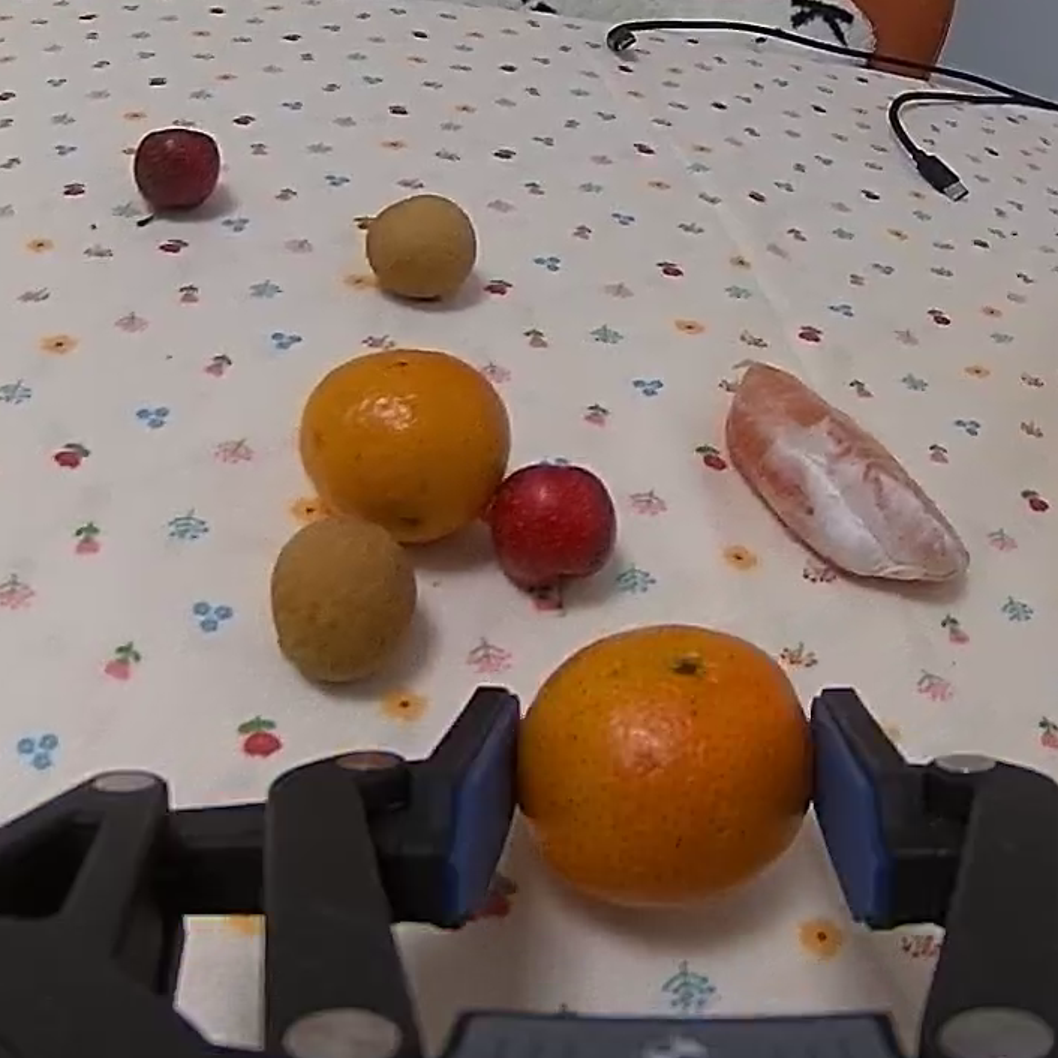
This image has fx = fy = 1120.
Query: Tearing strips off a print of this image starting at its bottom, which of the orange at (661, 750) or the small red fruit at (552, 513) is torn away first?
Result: The orange
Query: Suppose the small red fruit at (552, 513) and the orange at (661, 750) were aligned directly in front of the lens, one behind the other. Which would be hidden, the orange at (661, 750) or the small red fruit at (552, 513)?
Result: The small red fruit
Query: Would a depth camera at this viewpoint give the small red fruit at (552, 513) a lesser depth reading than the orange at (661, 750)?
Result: No
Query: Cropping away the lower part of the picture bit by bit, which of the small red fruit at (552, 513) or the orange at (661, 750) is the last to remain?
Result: The small red fruit
